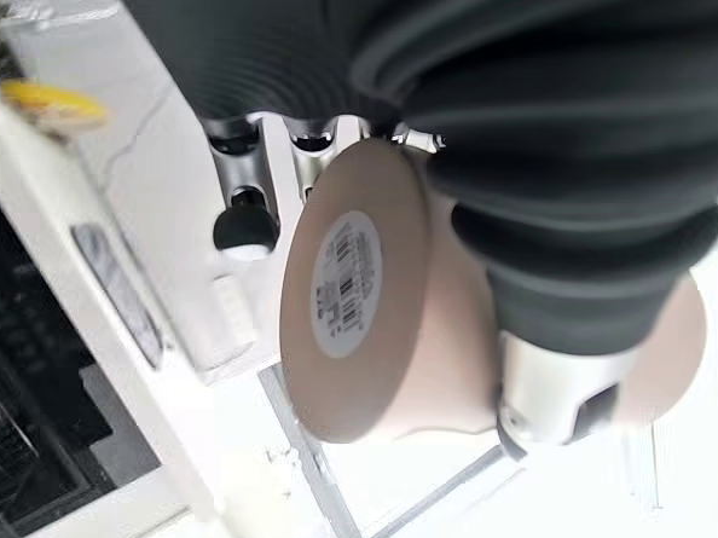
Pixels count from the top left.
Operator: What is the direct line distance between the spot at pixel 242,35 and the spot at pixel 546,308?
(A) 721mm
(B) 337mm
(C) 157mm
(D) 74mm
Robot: (D) 74mm
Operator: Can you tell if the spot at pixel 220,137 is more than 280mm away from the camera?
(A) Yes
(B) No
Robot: (B) No
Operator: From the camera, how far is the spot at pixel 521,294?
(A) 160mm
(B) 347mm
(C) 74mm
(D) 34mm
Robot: (C) 74mm
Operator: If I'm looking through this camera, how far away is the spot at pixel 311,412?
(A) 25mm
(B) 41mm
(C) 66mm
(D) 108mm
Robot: (D) 108mm
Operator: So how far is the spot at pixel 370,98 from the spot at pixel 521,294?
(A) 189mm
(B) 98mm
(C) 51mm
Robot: (C) 51mm
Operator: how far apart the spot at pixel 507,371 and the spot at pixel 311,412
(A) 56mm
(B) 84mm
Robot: (A) 56mm
